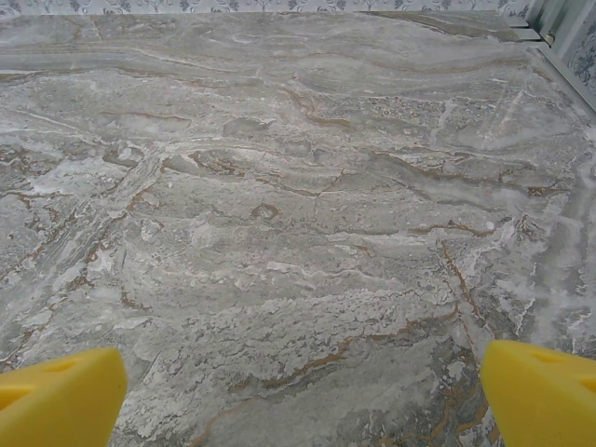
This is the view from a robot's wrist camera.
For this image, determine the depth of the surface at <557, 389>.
0.065 m
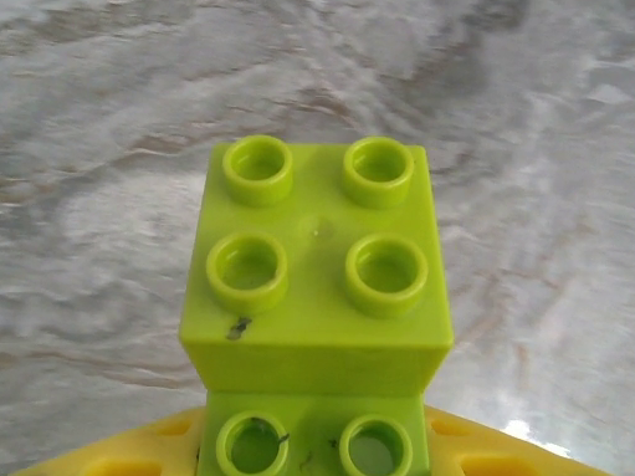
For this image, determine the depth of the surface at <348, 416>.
0.064 m
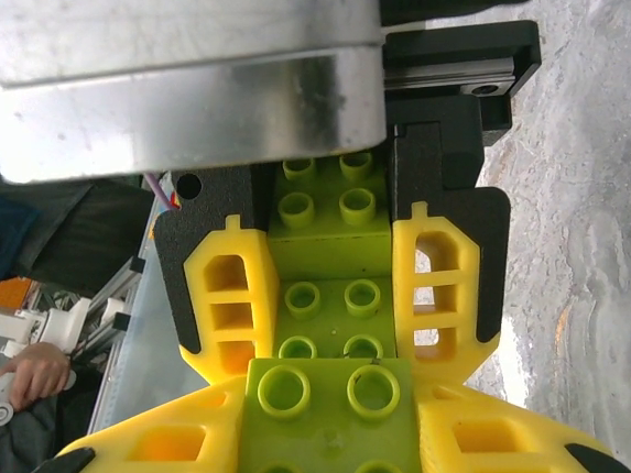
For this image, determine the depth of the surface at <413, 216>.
0.097 m
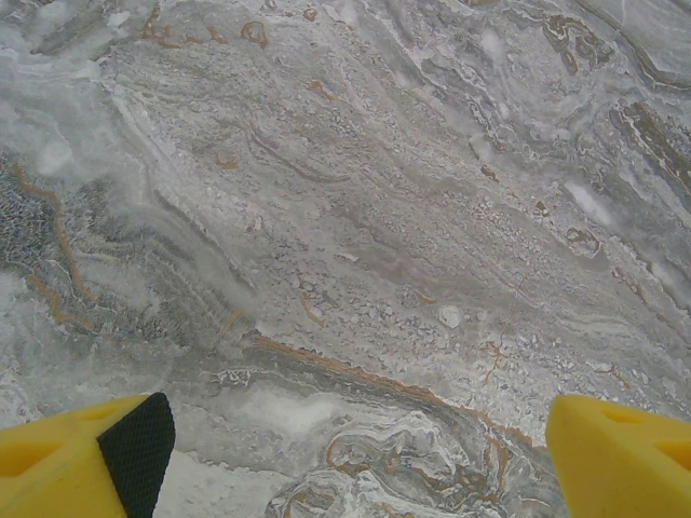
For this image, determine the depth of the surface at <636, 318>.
0.221 m
